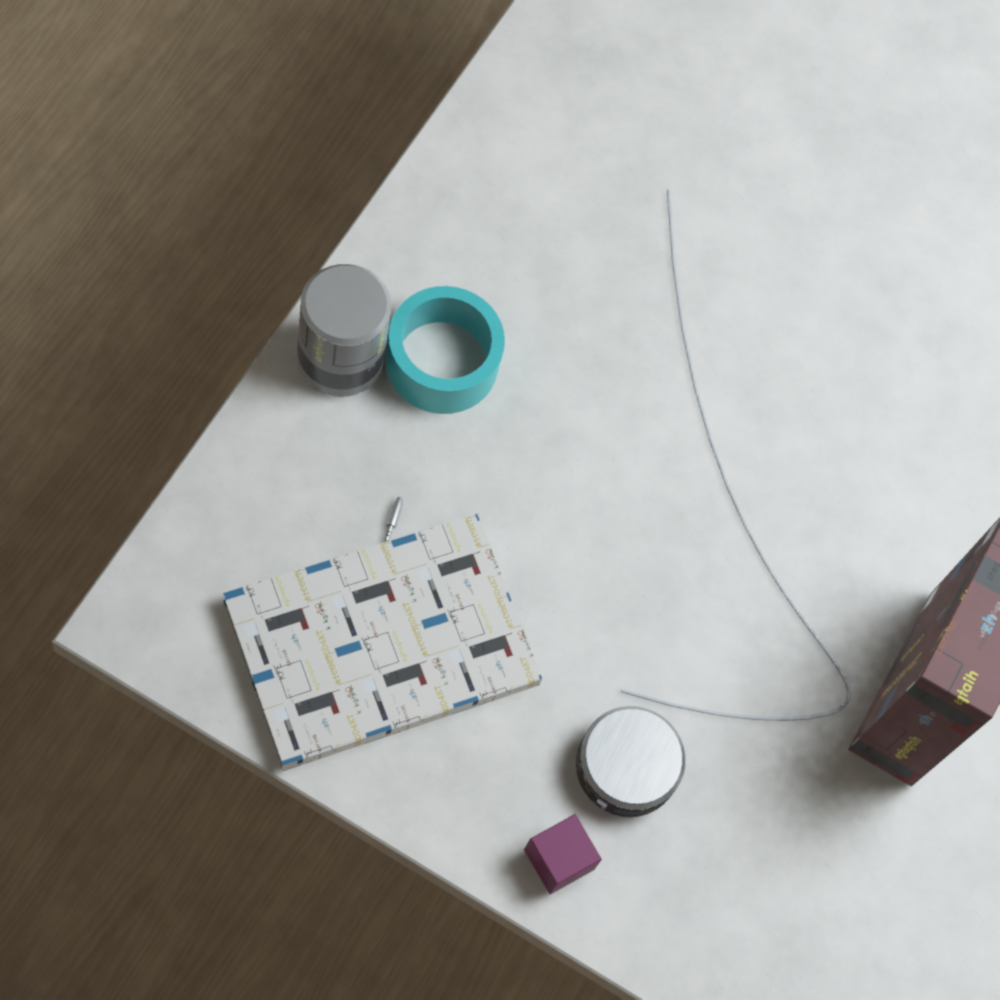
What is the true 3D distance from the block @ [562, 854] to the plug @ [394, 516], in feet? Round it. Tell me briefly.
Answer: 1 foot
How far into the scene is the block @ [562, 854], counting from the camera, in feet? Round it. Tell me briefly.
Answer: That's 6 feet.
So is the plug @ [394, 516] further from the camera than 3 feet, would you say?
Answer: Yes.
depth from camera for the surface at [44, 879]
Give it in feet. Round it. Tell me briefly.
Answer: I'd estimate 8 feet.
